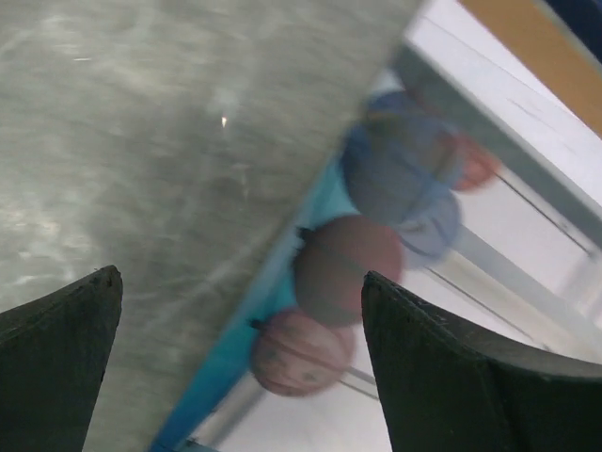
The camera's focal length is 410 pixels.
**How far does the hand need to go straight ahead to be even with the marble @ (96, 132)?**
59 mm from the fingertips.

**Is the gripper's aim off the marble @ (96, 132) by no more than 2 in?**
nope

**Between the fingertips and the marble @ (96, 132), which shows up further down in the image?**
In the image, the fingertips appear further down.

